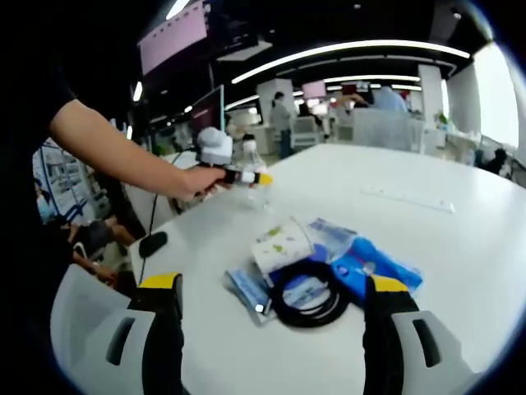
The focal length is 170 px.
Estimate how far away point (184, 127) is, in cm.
459.9
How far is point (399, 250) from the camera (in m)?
0.24
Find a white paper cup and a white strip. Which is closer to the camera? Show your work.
White paper cup: pixel (285, 244), depth ≈ 23.7 cm
White strip: pixel (306, 53), depth ≈ 290.6 cm
Compare the depths: 23.7 < 290.6
Closer: white paper cup
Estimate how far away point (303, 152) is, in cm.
95.8
